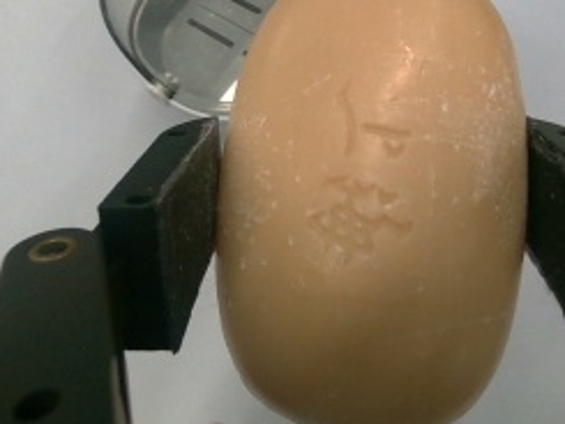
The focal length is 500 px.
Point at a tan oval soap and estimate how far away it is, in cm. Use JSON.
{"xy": [372, 187], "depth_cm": 7.6}
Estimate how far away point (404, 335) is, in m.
0.077
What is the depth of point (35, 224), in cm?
20.7
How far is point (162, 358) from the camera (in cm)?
19.3
